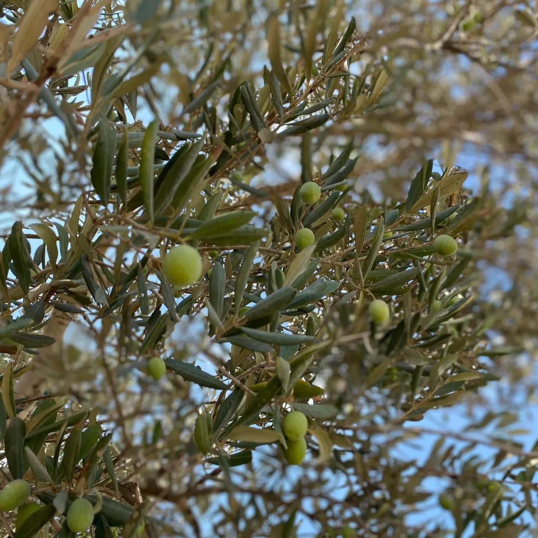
Q: How far does the camera sit from the narrow green leaf seen at (148, 167)? No need to be exact. Tell me briefly.
A: About 16in from the camera.
Q: Which object has the greater depth, the spot at pixel (206, 428) or the spot at pixel (57, 360)? Answer in a sentence.
A: The spot at pixel (206, 428), it's more distant.
Q: Not the pixel distance, the real one: how far is the unripe olive seen at (182, 265) from the narrow green leaf seen at (148, 167)? No need to be exact. Answer in a sentence.
A: The distance is about 2in.
Q: the depth at the unripe olive seen at (182, 265)? No need to be exact. Tell me briefly.
A: Somewhere near 16in.
